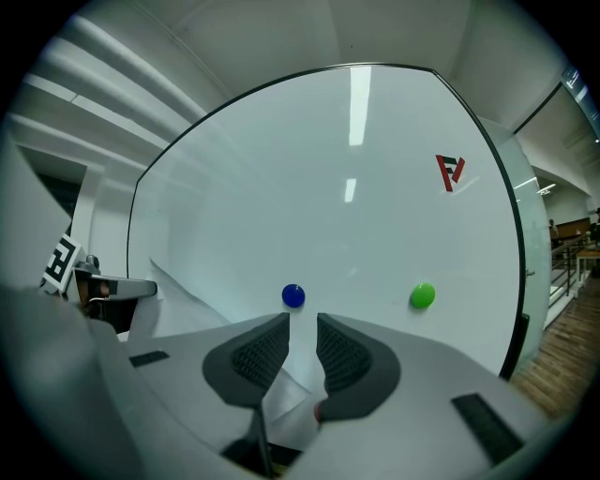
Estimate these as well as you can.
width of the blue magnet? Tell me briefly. Looks like 2.9 cm.
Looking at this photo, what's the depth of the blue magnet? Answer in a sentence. The blue magnet sits about 16.4 cm away.
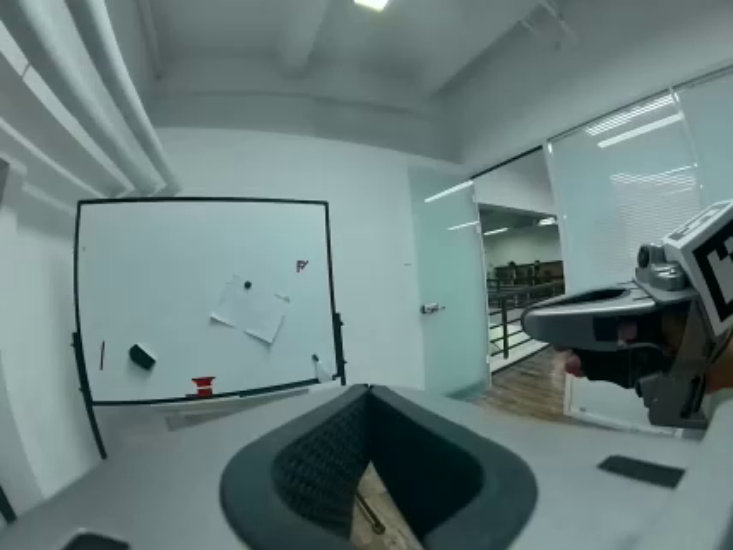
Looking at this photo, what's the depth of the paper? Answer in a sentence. The paper sits about 108.2 cm away.
